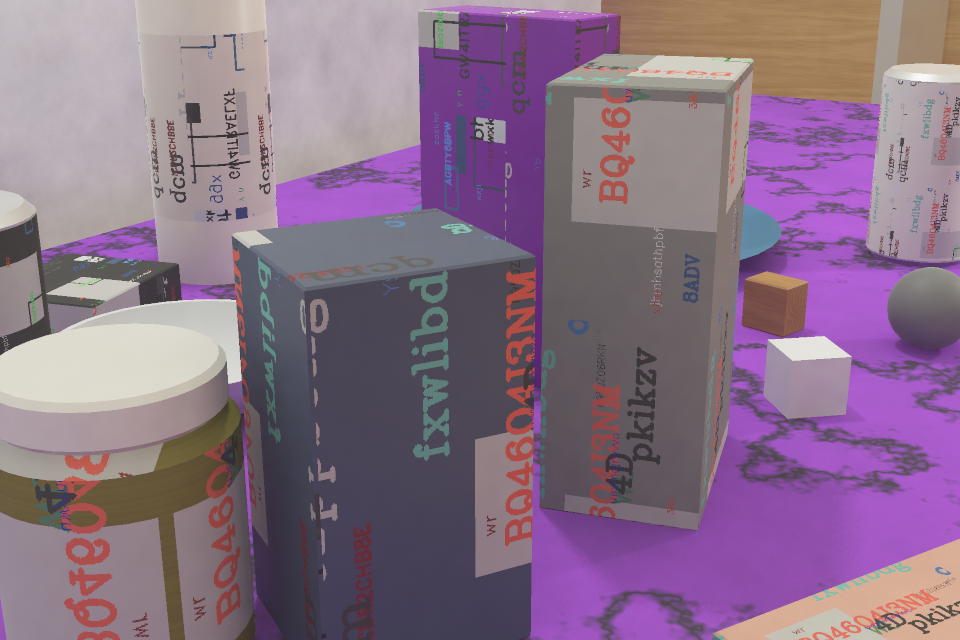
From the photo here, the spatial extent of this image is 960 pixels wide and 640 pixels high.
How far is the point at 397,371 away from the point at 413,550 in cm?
5.7

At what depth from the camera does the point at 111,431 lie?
1.031ft

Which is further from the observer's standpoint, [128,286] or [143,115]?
[143,115]

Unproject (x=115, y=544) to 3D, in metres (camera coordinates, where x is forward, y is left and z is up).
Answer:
(0.321, 0.097, -0.060)

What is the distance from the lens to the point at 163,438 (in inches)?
12.67

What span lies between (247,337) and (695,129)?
0.162 m

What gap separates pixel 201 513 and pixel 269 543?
5.3cm

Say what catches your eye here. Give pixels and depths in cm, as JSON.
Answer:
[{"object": "can", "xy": [917, 168], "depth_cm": 75.8}, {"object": "block", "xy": [807, 377], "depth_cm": 54.2}]

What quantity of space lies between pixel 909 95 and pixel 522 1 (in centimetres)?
73.3

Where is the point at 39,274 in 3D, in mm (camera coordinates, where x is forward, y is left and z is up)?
(479, 175, 18)

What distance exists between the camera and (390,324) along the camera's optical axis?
0.327 meters

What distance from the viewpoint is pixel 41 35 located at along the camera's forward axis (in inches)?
33.62

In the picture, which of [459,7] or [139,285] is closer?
[459,7]

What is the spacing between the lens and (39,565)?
0.324 metres

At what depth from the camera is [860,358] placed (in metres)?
0.621

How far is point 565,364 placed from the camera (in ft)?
1.456

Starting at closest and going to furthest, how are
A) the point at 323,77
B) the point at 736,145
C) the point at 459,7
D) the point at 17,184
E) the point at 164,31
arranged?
the point at 736,145
the point at 459,7
the point at 164,31
the point at 17,184
the point at 323,77

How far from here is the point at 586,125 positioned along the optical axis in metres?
0.414
